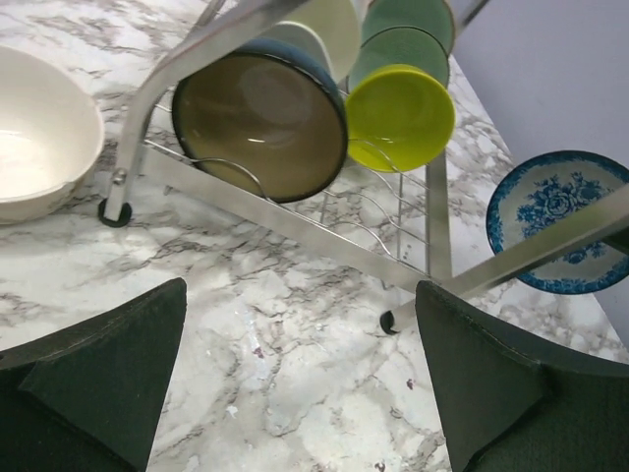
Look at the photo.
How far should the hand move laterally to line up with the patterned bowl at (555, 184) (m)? Best guess: 0.210 metres to the right.
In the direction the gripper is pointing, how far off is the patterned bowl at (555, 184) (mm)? Roughly 164 millimetres.
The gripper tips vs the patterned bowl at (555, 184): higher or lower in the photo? The gripper tips are lower in the photo.
